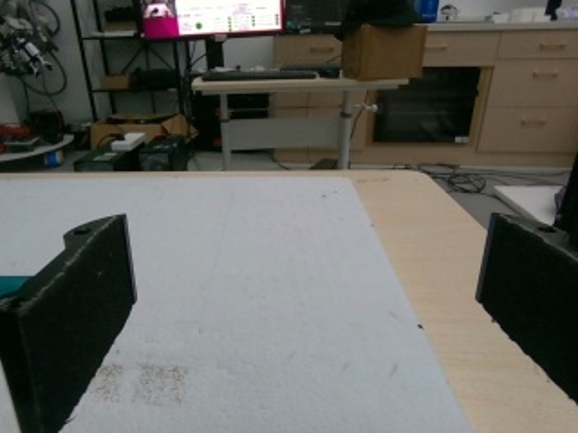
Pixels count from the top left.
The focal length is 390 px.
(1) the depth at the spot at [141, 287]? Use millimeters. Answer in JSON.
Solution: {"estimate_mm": 247}
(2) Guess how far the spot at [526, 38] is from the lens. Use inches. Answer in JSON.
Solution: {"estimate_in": 95.3}
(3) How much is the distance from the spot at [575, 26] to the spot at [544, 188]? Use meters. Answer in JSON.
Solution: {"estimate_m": 0.994}
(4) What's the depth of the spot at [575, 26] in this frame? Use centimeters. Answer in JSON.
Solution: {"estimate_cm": 238.8}
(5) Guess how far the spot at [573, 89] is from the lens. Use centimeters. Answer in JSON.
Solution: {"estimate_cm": 251.5}
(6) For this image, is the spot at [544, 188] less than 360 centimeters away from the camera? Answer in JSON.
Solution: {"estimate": true}
